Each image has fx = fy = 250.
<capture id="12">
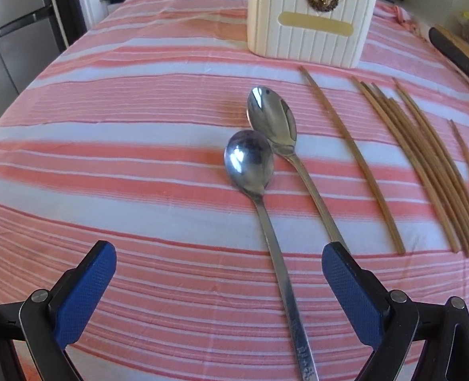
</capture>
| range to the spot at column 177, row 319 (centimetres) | 12.1 |
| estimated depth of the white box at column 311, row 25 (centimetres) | 23.6 |
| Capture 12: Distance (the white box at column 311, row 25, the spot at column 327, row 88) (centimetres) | 8.2 |
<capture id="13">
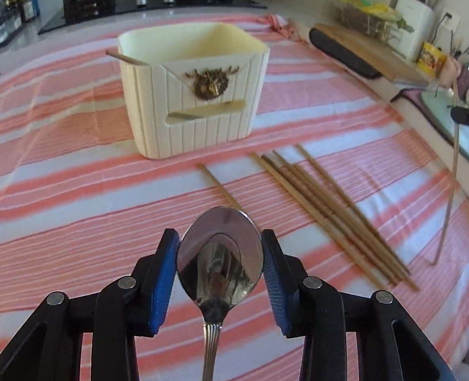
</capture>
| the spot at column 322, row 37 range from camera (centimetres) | 55.2 |
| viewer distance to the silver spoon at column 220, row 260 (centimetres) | 10.3 |
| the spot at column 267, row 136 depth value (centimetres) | 33.6 |
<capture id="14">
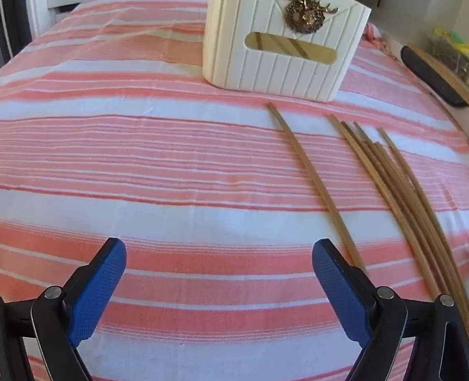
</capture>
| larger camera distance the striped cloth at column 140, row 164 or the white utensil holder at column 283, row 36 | white utensil holder |
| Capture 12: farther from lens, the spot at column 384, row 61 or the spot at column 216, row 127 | spot at column 384, row 61 |
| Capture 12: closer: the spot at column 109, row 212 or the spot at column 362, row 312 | spot at column 362, row 312 |
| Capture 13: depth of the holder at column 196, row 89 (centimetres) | 22.8 |
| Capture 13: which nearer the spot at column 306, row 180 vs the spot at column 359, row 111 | spot at column 306, row 180 |
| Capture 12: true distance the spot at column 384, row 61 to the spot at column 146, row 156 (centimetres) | 39.0 |
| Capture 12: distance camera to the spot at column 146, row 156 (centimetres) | 18.4 |
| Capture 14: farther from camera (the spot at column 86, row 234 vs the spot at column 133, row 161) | spot at column 133, row 161 |
